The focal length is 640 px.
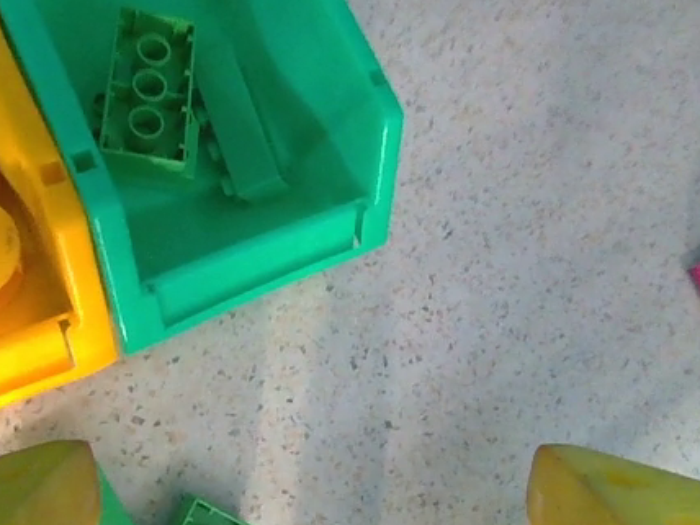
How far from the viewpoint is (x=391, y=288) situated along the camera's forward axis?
312 millimetres

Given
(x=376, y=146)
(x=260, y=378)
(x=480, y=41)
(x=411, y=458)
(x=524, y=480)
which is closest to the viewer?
(x=376, y=146)

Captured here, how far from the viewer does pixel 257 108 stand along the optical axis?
0.949 feet

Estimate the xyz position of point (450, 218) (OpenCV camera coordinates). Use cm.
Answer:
(5.2, -2.3, 33.5)

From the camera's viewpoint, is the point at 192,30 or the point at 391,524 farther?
the point at 391,524

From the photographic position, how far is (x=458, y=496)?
0.991ft

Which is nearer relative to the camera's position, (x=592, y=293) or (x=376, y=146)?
(x=376, y=146)

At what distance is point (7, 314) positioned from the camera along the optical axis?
0.751 ft

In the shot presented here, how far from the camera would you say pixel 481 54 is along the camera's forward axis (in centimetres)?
37.0

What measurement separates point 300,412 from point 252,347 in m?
0.035

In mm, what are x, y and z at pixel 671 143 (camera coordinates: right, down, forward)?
(205, -77, 419)

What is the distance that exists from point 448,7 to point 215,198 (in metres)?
0.191

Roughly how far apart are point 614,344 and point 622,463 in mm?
298

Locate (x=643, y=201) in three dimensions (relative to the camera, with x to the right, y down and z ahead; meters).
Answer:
(0.177, -0.037, 0.396)

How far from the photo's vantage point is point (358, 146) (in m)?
0.255

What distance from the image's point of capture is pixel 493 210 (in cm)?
34.8

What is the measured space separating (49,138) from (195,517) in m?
0.147

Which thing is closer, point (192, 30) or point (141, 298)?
point (141, 298)

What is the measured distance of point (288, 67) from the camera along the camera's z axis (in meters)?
0.271

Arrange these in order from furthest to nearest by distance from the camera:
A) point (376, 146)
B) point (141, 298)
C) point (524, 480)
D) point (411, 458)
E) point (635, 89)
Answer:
point (635, 89) → point (524, 480) → point (411, 458) → point (376, 146) → point (141, 298)

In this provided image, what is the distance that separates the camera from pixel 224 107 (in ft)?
0.857

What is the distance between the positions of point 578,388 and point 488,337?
5.9 cm

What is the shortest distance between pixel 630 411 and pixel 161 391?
0.819 feet
